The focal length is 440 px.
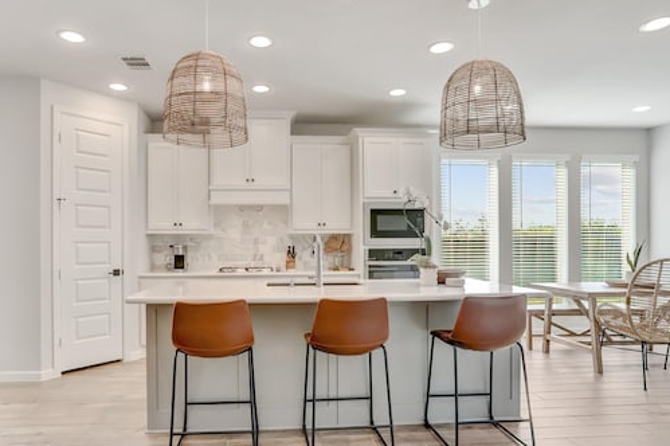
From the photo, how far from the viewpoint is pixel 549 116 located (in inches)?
210

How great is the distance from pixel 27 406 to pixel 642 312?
5165mm

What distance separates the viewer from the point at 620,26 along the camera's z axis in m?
3.12

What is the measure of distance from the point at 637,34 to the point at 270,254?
12.4ft

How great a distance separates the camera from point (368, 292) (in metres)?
2.71

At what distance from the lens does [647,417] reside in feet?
10.2

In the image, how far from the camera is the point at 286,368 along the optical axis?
273cm

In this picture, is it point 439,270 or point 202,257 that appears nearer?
point 439,270

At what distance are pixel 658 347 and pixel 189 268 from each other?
5.31 meters

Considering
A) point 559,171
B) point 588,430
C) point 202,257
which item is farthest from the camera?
point 559,171

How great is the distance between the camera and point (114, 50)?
10.4ft

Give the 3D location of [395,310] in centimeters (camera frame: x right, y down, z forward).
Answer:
(38, 57, 287)

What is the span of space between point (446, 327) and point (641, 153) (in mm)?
4736

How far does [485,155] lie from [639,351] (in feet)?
8.86

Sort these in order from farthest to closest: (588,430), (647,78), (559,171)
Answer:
1. (559,171)
2. (647,78)
3. (588,430)

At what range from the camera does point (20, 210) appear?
3.59 meters

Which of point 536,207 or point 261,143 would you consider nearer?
point 261,143

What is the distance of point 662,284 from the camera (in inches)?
159

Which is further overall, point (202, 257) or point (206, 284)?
point (202, 257)

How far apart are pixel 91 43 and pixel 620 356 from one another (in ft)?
18.4

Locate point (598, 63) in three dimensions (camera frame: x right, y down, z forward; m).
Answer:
(2.10, -1.28, 3.79)

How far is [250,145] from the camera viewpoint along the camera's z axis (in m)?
4.74

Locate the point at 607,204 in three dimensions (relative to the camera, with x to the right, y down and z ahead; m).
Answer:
(3.48, -0.22, 6.00)
